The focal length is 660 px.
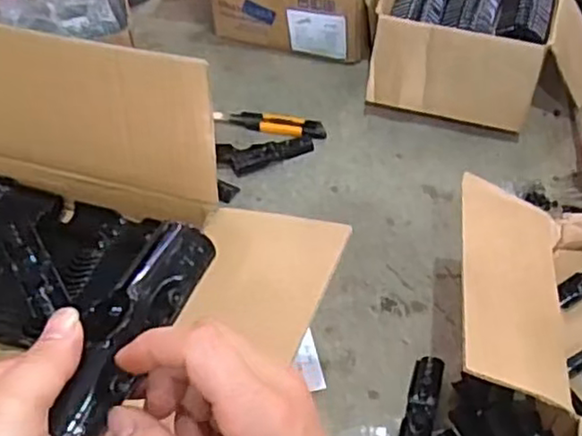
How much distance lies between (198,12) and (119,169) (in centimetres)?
68.2

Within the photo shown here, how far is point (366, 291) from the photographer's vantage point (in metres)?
0.897

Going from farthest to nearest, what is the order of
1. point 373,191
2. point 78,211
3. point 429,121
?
1. point 429,121
2. point 373,191
3. point 78,211

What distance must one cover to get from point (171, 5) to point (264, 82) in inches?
9.54

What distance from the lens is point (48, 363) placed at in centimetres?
28.3

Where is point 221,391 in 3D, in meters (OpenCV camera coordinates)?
(-0.028, 0.072, 0.274)

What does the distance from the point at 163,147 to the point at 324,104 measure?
57.8 centimetres

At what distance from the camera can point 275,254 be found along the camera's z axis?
1.909ft

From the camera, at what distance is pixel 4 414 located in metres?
0.253

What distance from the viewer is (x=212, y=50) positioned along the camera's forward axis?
1255 millimetres

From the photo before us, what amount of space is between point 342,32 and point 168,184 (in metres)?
0.624

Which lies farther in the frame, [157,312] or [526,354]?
[526,354]

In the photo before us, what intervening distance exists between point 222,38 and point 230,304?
0.826 m

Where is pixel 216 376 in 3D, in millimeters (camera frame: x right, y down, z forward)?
(-30, 66, 275)

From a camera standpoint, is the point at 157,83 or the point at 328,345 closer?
the point at 157,83

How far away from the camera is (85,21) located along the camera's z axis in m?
1.151

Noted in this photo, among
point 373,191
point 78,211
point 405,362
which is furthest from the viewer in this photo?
point 373,191

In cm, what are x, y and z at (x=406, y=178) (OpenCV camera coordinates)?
(18.0, -6.1, 102.4)

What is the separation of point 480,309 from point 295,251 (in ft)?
0.654

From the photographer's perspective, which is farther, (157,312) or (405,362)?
(405,362)

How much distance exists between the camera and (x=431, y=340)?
32.96 inches

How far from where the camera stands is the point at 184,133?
620mm

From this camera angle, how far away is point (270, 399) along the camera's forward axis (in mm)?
277
